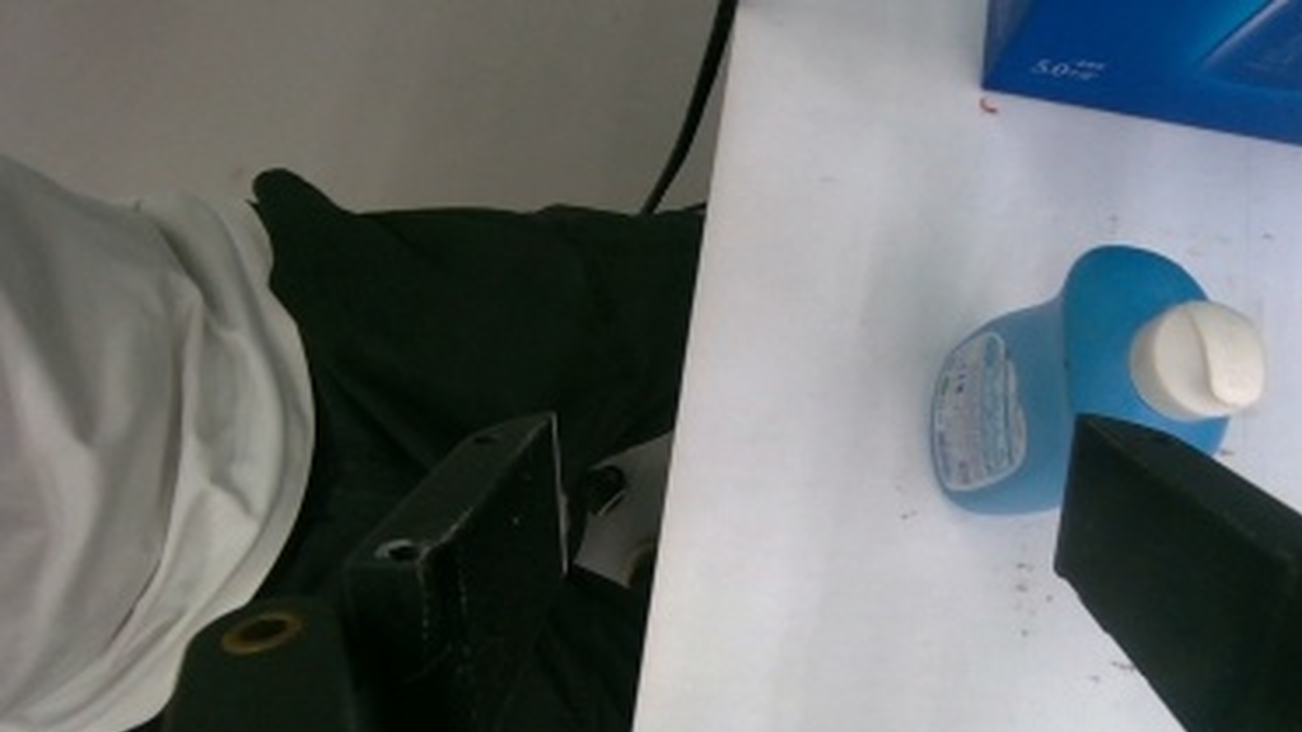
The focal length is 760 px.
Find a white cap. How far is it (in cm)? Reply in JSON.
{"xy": [1198, 344], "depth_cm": 20.3}
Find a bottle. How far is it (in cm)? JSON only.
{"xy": [1132, 351], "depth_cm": 22.2}
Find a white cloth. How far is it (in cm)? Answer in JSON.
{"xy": [155, 411], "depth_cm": 39.5}
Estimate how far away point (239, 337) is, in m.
0.440
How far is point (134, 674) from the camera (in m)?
0.423
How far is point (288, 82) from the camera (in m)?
1.114
